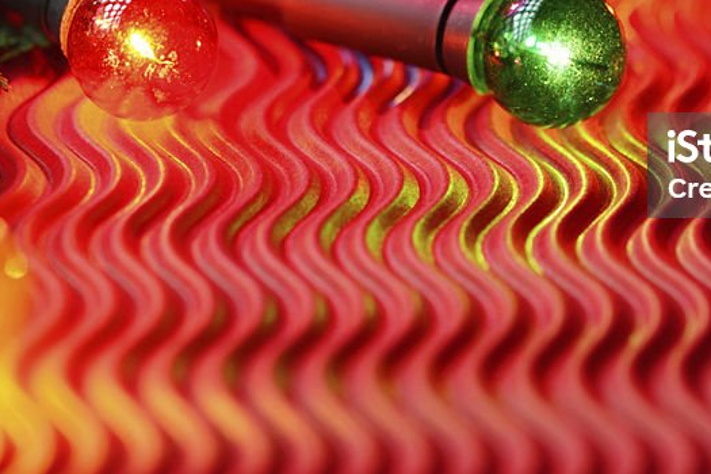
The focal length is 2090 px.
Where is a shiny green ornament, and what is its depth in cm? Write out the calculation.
Location: (547, 52)
Edge pixels: (469, 38), (625, 65)
Size in the image = sqrt((625 - 469)^2 + (65 - 38)^2) = 158 px
Real size ≈ 1.8 cm
Depth = focal length * real size / size in the image = 2090 * 1.8 / 158 = 23.8 cm
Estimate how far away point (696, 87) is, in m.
0.271
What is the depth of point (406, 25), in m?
0.249
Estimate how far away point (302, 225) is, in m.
0.242
